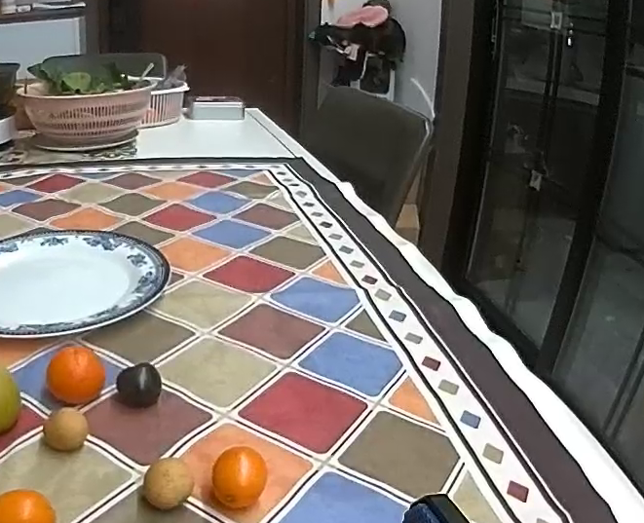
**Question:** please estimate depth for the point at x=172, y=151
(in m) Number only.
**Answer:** 0.98

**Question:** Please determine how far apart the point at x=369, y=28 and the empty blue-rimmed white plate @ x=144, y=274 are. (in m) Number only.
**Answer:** 1.97

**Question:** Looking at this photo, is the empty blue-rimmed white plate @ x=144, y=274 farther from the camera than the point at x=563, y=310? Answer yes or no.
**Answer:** No

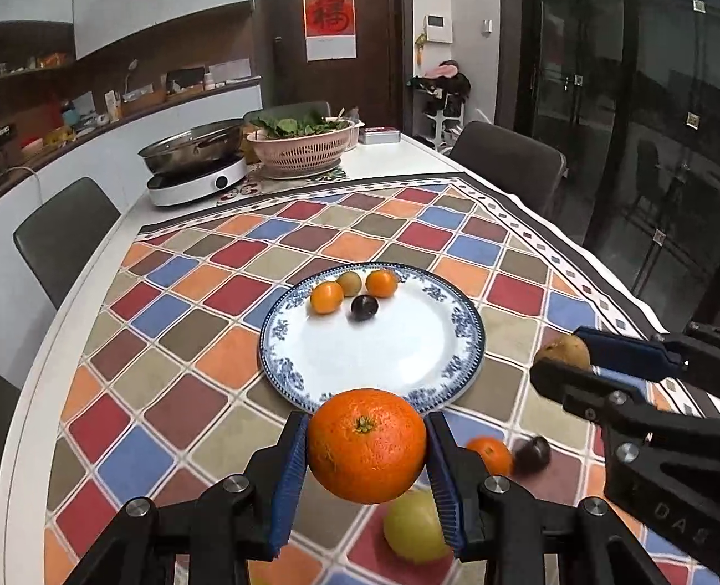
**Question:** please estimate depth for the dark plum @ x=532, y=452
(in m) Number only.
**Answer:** 0.20

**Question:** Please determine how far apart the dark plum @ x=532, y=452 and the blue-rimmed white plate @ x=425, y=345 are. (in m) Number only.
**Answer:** 0.14

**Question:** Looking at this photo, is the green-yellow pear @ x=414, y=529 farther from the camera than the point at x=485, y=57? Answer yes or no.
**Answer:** No

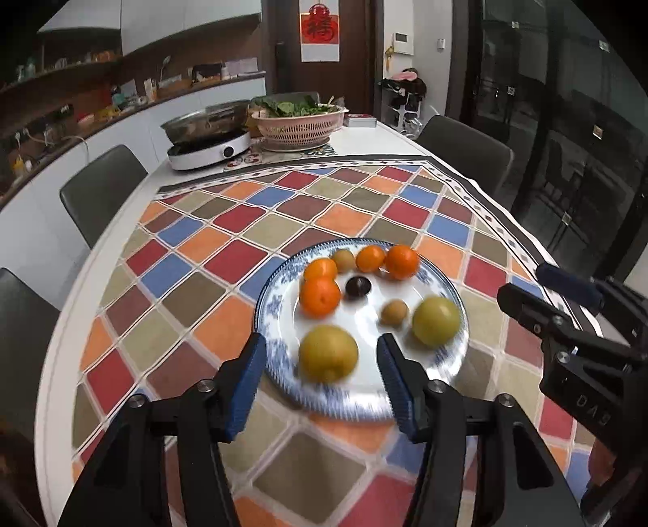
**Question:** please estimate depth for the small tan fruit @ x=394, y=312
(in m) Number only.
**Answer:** 0.23

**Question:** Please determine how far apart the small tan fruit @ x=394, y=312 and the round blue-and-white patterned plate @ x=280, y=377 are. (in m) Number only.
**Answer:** 0.12

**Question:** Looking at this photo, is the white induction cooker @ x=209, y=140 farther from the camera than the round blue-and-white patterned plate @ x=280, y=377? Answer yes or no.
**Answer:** Yes

